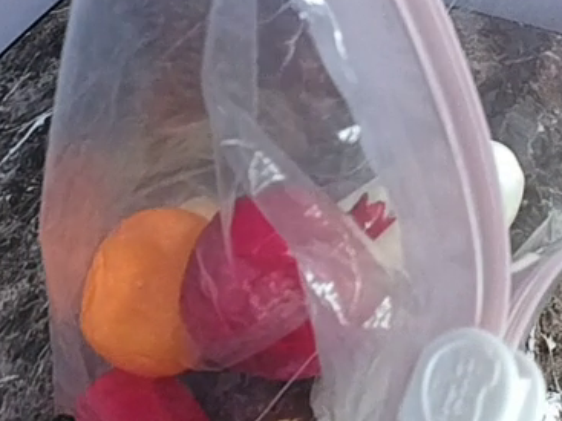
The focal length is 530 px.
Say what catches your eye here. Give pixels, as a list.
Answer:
- food [254, 283]
- zipper [464, 117]

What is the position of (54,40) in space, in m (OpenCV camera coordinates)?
(-0.258, -0.191, 0.538)

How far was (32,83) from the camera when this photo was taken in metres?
0.495

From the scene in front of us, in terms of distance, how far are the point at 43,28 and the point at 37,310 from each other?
1.235ft

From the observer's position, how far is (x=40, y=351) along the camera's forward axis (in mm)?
326

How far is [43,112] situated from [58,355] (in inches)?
10.01

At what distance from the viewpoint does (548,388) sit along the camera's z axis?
294mm

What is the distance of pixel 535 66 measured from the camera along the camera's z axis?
0.471 m

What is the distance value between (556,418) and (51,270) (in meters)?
0.359

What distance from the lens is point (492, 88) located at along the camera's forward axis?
0.455m

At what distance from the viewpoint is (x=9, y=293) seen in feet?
1.157

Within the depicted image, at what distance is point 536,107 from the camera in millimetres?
437

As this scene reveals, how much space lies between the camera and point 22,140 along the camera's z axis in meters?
0.446

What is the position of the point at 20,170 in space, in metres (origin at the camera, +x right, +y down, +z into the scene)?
(-0.229, -0.032, 0.424)
